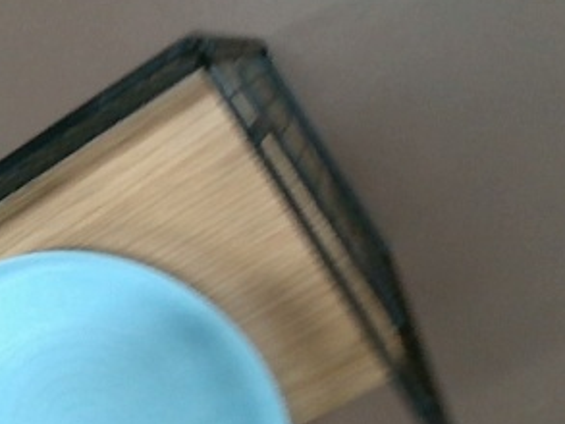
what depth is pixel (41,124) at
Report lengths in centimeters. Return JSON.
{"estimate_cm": 46.7}
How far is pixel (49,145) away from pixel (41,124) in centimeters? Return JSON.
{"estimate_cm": 18.4}
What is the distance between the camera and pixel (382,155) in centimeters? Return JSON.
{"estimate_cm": 46.4}
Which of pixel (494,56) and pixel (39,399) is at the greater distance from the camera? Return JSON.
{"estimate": "pixel (494,56)"}
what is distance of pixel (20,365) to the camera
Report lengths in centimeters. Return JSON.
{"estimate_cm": 32.1}
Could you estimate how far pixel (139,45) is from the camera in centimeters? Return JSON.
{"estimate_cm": 45.4}
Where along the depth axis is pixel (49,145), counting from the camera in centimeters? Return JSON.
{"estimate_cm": 29.5}
